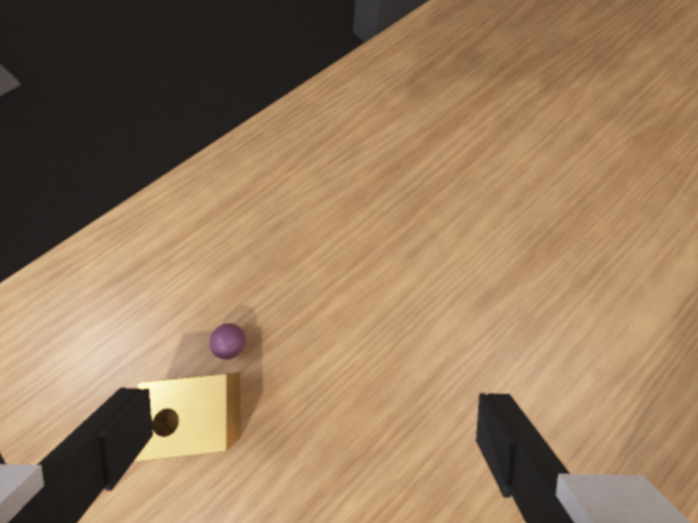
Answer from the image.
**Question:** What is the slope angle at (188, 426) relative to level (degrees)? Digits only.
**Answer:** 0

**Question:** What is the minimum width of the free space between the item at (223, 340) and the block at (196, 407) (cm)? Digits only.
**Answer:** 1.5

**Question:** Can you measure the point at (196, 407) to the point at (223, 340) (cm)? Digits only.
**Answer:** 7.0

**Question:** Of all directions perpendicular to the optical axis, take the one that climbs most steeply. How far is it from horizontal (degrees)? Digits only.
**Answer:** 15

